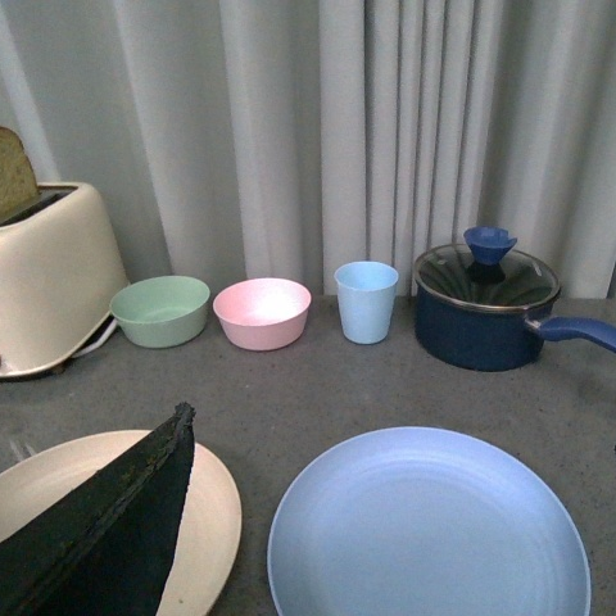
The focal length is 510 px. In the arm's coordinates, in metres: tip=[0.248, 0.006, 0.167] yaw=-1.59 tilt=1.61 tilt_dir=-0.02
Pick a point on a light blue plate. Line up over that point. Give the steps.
Light blue plate: pixel (430, 526)
Going straight down, the gripper lands: below the picture
Error right in the picture ~ 0.040 m
Error up in the picture ~ 0.194 m
Picture right, in the arm's axes = (cos(yaw), sin(yaw)) = (cos(-1.59), sin(-1.59)) = (-0.019, -1.000)
Picture up, in the arm's axes = (-sin(yaw), cos(yaw)) = (1.000, -0.019)
Move = error right * picture right + error up * picture up = 0.040 * (-0.019, -1.000) + 0.194 * (1.000, -0.019) = (0.193, -0.044) m
Target = tip + move = (0.248, 0.006) + (0.193, -0.044) = (0.441, -0.038) m
Length of the move = sqrt(0.193**2 + (-0.044)**2) = 0.198 m
Lined up already (within 0.02 m)? 0.198 >= 0.02, so no
